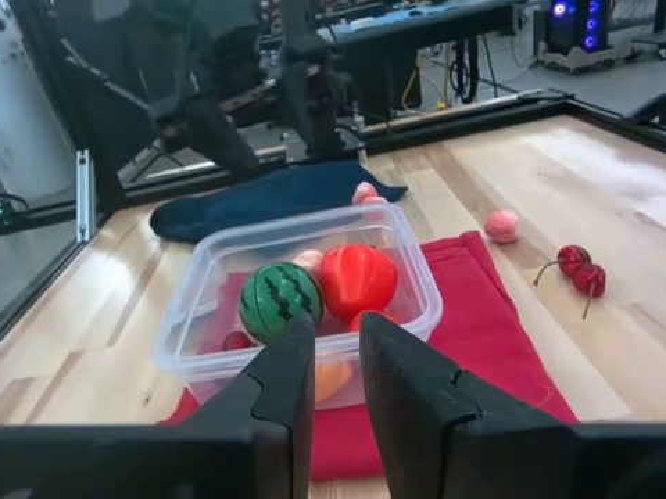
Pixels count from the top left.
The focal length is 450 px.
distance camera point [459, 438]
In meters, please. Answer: 0.057 metres
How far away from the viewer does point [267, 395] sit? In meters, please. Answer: 0.065 metres
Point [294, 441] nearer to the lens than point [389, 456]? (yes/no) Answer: yes
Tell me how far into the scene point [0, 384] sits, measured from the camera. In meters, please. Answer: 0.364 metres
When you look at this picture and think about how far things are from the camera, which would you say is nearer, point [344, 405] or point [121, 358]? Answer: point [344, 405]
